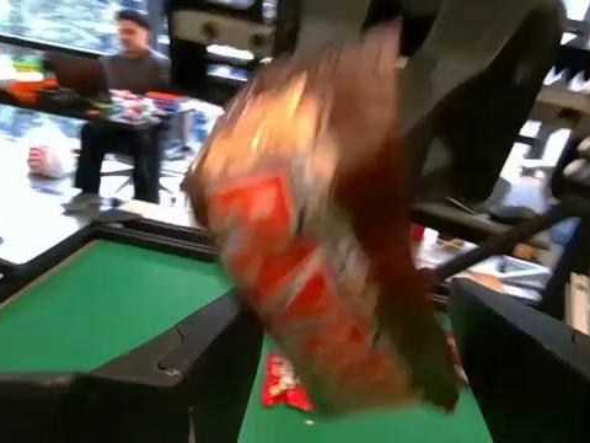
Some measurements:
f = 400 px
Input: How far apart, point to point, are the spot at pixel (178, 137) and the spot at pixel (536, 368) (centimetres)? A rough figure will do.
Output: I'd say 238 centimetres.
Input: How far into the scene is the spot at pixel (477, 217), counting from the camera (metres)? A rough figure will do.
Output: It's 0.85 metres away.
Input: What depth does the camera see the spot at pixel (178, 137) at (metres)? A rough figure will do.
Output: Around 2.29 metres.
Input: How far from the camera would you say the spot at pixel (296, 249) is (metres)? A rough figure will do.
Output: Its depth is about 0.07 metres.
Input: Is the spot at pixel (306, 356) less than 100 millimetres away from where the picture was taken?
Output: Yes
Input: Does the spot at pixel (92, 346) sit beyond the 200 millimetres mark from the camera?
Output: Yes
